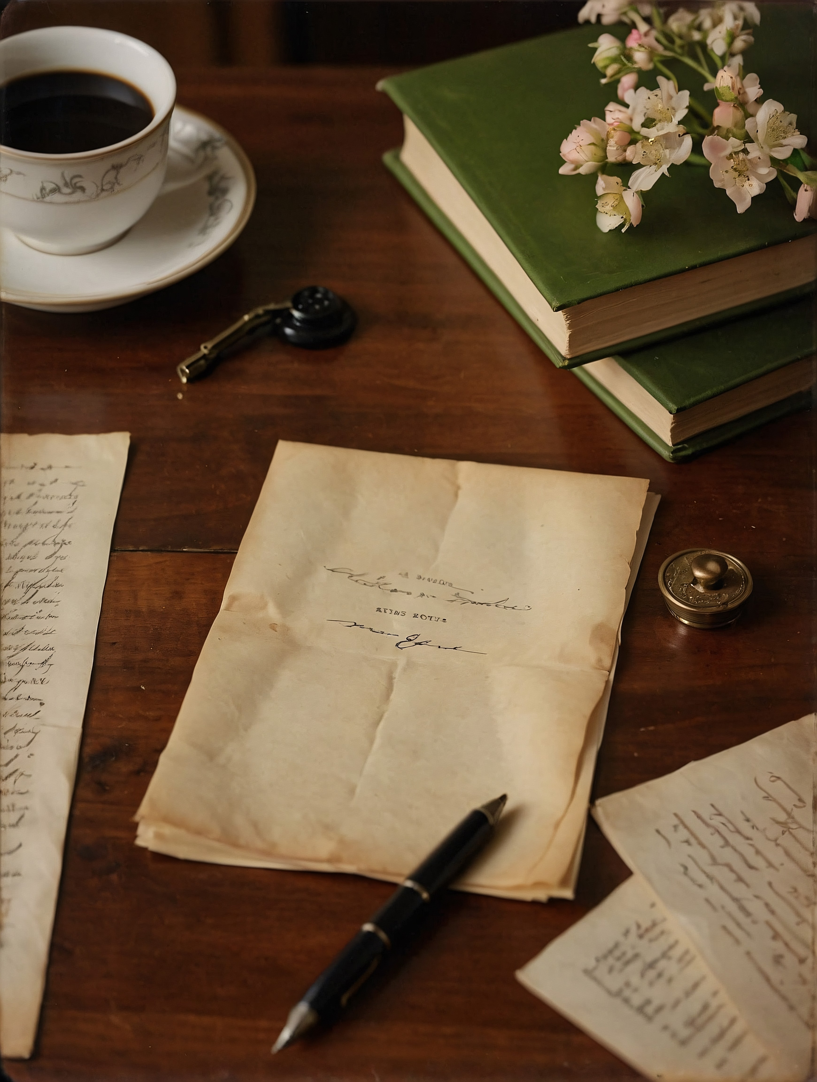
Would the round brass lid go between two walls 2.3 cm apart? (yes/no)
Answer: no
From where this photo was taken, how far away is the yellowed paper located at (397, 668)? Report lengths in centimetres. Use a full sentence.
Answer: The distance between the lens and the yellowed paper located at (397, 668) is 62.9 cm.
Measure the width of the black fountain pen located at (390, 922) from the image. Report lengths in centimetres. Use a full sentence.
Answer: The estimated width of the black fountain pen located at (390, 922) is 1.4 cm.
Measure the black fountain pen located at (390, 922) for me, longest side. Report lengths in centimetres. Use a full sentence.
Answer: The span of the black fountain pen located at (390, 922) along its longest direction is 12.1 cm.
